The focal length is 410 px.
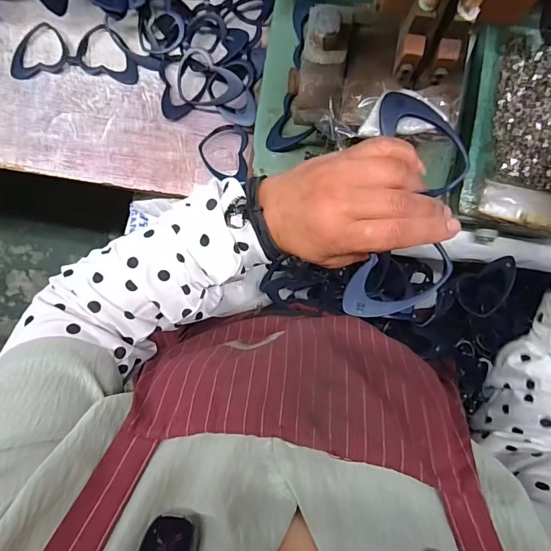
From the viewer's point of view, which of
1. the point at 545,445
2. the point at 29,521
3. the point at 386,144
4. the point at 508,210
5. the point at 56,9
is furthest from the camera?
the point at 56,9

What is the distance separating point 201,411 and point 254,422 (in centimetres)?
3.5

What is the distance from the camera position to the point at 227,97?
0.443 meters

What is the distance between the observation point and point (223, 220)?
0.972 feet

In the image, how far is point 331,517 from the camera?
229mm

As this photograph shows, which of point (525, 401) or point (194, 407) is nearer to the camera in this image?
point (194, 407)

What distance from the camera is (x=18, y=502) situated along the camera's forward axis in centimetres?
18.9

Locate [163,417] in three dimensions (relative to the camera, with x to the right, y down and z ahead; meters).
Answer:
(-0.072, 0.091, 0.261)

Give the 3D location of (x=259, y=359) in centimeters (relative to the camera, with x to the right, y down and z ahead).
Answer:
(-1.2, 6.2, 30.2)

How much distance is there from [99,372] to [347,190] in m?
0.210

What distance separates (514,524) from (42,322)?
33.1 centimetres

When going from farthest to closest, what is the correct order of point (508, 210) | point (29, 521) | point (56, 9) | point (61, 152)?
point (61, 152), point (56, 9), point (508, 210), point (29, 521)

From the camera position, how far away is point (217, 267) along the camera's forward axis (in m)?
0.306

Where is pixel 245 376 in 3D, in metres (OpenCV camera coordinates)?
(-0.021, 0.071, 0.285)

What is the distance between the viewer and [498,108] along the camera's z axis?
392 mm

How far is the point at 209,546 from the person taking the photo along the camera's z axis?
0.657 ft

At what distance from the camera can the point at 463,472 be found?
26.1 cm

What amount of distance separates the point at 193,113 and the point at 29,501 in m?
0.406

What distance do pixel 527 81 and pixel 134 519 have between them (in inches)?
18.34

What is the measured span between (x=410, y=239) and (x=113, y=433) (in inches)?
8.40

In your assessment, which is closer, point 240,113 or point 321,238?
point 321,238

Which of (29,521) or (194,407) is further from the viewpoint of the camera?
(194,407)

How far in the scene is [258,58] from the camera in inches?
17.52
